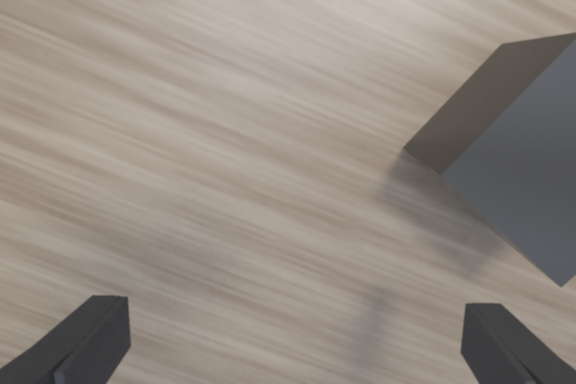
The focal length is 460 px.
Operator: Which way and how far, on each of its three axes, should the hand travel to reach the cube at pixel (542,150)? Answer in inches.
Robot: 3.1 to the right / 2.0 up / 0.7 forward
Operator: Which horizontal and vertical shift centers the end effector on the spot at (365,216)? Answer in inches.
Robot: 1.2 to the right / 0.5 up
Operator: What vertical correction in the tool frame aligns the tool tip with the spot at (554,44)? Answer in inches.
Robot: 3.3 up
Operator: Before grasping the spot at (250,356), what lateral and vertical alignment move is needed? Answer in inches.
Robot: 1.0 to the left / 2.4 down
